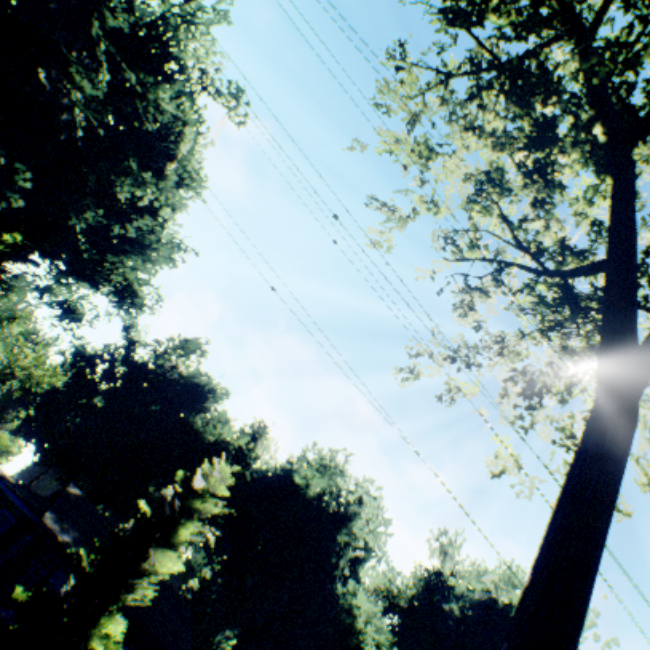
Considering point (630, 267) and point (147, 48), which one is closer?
point (630, 267)

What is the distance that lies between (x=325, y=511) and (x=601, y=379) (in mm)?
38143

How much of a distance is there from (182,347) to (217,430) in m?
10.2

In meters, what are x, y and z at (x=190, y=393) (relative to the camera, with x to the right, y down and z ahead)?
(-13.31, 6.98, 55.77)

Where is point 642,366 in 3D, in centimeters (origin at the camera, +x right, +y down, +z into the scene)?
(426, 56, 631)

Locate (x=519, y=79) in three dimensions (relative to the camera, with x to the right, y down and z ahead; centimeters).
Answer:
(399, -502, 973)

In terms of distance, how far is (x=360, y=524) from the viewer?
42.3 m

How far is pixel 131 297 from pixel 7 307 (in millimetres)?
40435

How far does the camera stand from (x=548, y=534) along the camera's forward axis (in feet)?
15.6

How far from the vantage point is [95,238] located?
47.4 metres

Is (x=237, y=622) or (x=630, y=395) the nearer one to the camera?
(x=630, y=395)

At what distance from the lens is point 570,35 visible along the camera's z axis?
30.0 ft

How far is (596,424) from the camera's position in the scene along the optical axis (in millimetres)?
5432

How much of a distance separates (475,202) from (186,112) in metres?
36.7

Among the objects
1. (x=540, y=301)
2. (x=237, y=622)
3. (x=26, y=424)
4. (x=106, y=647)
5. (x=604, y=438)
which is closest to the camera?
(x=604, y=438)

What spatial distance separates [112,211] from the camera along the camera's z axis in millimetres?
44812

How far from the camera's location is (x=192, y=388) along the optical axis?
55.5 m

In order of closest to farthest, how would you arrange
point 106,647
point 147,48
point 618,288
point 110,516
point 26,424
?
point 618,288 < point 106,647 < point 147,48 < point 26,424 < point 110,516

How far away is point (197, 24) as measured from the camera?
34042 mm

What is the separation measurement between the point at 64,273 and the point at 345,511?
33872 mm

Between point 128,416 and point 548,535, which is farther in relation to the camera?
point 128,416

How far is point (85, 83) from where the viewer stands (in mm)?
32005

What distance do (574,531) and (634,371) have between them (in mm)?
2278
